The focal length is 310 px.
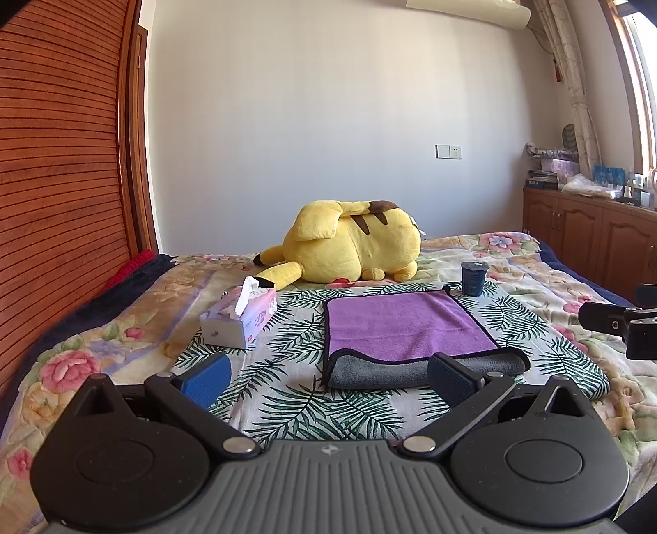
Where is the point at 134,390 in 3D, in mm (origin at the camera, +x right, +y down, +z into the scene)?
(-67, 36, 83)

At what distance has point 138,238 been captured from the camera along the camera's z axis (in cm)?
85.6

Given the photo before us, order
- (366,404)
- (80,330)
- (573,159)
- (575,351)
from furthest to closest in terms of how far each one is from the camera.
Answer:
1. (573,159)
2. (80,330)
3. (575,351)
4. (366,404)

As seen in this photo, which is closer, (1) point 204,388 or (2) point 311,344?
(1) point 204,388

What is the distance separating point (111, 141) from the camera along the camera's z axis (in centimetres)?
67.9

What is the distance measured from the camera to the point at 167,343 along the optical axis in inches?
20.59

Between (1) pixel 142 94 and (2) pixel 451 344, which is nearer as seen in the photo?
(2) pixel 451 344

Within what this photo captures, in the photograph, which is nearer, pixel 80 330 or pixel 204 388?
pixel 204 388

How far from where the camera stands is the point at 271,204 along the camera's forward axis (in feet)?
5.81

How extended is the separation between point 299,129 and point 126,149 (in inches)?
43.17

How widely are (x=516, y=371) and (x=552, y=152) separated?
1.79m

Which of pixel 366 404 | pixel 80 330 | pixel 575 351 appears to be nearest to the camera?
pixel 366 404

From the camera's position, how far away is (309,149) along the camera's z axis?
1.66m

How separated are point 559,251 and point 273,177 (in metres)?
1.76

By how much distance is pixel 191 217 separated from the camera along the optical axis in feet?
5.84

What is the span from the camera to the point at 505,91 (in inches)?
58.80

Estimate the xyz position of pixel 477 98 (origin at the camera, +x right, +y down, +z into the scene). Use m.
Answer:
(0.935, -1.191, 1.529)

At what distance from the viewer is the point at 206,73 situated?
4.779 ft

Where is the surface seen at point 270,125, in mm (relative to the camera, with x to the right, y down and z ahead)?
(-361, -934, 1603)

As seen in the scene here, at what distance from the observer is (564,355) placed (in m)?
0.39

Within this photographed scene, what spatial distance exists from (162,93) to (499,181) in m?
2.29

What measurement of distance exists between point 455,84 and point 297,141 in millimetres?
1071

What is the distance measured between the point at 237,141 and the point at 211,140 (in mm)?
175
